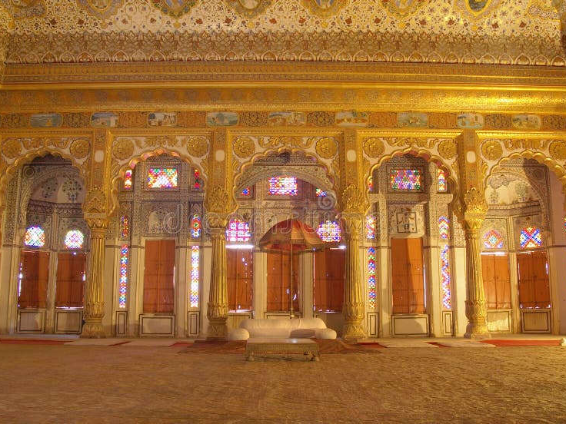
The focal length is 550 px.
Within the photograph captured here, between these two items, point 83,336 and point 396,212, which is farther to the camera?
point 396,212

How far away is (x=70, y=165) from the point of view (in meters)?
14.0

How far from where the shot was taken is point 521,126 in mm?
11747

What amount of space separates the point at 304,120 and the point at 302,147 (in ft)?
1.93

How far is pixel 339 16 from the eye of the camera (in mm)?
11212

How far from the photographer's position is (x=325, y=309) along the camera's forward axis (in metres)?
13.8

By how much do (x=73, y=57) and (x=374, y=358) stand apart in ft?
27.9

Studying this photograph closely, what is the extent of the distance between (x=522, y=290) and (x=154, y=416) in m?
12.9

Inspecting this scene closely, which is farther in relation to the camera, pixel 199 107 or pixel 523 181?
pixel 523 181

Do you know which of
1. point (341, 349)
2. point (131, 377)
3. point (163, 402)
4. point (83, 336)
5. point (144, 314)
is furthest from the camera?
point (144, 314)

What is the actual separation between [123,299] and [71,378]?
27.9ft

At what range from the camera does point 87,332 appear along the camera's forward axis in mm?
11027

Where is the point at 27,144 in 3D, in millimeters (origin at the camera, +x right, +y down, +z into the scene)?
(-5471, -1456, 11657)

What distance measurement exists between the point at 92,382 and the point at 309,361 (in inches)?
118

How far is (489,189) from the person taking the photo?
48.9 ft

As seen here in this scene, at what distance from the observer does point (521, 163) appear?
1407cm

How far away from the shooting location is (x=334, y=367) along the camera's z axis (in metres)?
6.49

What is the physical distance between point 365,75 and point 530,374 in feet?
23.5

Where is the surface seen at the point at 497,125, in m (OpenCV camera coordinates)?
(4.61, -1.86, 11.76)

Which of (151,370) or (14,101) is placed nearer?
(151,370)

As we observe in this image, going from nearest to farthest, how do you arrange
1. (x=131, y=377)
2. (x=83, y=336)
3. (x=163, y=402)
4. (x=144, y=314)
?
(x=163, y=402) → (x=131, y=377) → (x=83, y=336) → (x=144, y=314)

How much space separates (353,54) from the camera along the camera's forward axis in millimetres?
11378

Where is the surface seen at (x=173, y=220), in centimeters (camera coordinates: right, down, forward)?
(-282, 21, 1404)
